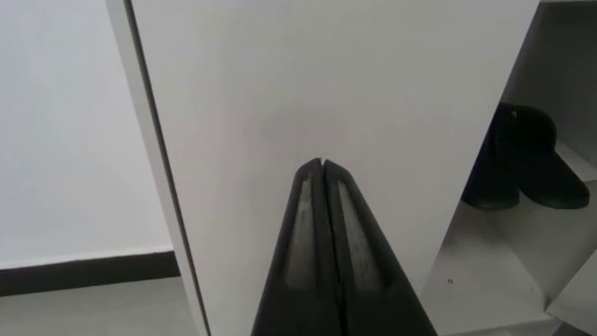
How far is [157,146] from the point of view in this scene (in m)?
0.223

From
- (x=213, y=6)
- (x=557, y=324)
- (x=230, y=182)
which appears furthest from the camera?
(x=557, y=324)

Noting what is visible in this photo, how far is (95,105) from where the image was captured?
0.500 m

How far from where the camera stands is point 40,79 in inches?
18.49

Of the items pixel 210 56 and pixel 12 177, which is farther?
pixel 12 177

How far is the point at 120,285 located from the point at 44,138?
1.022 ft

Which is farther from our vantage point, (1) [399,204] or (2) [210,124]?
(1) [399,204]

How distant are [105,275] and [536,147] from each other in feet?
2.304

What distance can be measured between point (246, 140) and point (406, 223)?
0.163m

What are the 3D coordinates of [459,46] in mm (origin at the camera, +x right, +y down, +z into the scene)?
(97, -73, 236)

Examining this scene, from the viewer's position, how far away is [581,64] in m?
0.478

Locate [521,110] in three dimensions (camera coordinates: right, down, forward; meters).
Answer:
(0.282, -0.073, 0.491)

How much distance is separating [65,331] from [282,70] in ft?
2.128

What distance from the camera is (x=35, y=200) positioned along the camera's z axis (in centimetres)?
56.9

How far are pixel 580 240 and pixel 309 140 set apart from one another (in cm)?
43.7

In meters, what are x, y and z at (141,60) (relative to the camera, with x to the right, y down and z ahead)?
(-0.079, -0.054, 0.193)

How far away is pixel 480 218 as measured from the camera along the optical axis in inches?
26.13

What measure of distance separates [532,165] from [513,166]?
2.1cm

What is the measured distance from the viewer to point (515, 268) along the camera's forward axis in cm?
58.9

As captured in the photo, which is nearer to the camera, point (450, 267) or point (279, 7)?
point (279, 7)

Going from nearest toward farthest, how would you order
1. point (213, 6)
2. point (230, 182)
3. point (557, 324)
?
1. point (213, 6)
2. point (230, 182)
3. point (557, 324)

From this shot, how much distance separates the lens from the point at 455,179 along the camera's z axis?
30.5cm

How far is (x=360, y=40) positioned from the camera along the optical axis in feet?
0.723
